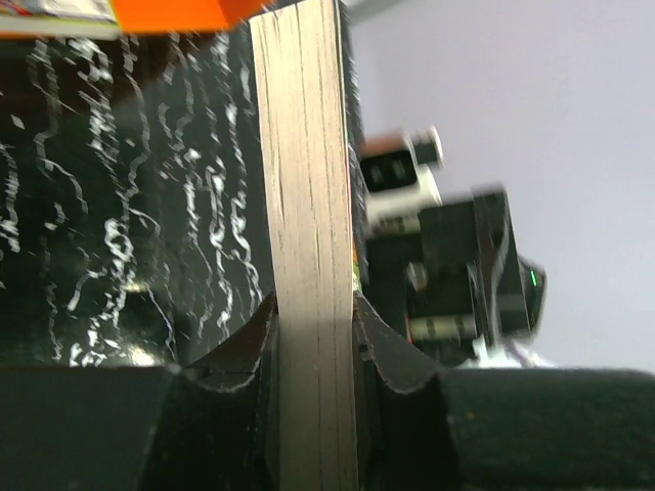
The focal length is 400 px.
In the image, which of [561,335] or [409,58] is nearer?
[561,335]

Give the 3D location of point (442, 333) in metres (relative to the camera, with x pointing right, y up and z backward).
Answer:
(0.081, -0.060, -0.283)

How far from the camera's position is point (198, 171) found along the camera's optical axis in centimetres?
50.6

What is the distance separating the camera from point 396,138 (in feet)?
0.949

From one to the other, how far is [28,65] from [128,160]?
0.115 meters

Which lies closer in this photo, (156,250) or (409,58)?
(156,250)

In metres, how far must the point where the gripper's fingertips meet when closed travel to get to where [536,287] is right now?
0.254

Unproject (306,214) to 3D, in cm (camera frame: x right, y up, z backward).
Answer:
(-0.7, 1.0, -11.6)

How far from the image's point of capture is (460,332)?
280 mm

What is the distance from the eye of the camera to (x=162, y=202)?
0.459 m

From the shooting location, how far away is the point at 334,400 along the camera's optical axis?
11.5 centimetres

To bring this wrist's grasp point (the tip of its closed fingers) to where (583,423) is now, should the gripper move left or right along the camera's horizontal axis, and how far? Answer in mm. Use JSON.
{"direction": "right", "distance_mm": 22}

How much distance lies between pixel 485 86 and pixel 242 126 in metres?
0.483

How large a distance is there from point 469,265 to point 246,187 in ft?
1.246

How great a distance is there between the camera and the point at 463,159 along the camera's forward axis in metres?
0.788

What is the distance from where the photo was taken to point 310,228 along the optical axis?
0.116m

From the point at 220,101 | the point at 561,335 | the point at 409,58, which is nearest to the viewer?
the point at 220,101

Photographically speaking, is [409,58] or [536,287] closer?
[536,287]

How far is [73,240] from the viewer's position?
1.238 ft

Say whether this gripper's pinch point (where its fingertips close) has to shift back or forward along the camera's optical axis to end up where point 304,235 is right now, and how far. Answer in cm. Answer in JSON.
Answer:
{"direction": "back", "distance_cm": 3.3}

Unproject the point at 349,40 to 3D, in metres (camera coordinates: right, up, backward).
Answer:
(0.046, 0.469, -0.891)

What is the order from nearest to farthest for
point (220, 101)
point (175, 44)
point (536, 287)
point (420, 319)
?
1. point (420, 319)
2. point (536, 287)
3. point (175, 44)
4. point (220, 101)

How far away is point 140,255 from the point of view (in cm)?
43.0

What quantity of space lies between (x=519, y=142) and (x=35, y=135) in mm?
729

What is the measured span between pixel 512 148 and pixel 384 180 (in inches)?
21.29

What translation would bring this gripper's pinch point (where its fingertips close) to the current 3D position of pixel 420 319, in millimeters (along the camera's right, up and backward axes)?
(68, -32, -142)

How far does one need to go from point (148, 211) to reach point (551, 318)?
68.3 centimetres
